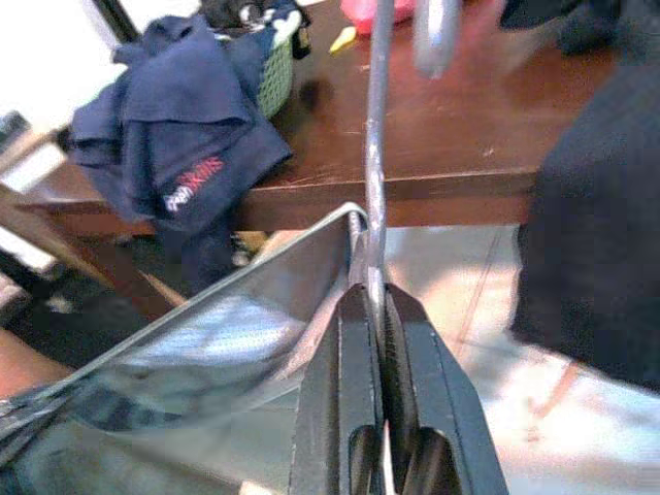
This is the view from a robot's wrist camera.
The z-distance from the camera to the spot at (465,402) is 7 centimeters.
The depth of the spot at (213,242) is 45 centimeters.
The segment joining the spot at (572,243) and the spot at (332,60) has a length of 44 centimeters.
As far as I can tell, the spot at (470,450) is 6 centimeters from the camera.
Between the spot at (572,243) and the spot at (332,60), the one closer to the camera is the spot at (572,243).
Looking at the spot at (257,30) and the spot at (515,427), what sits nearer the lens is the spot at (257,30).
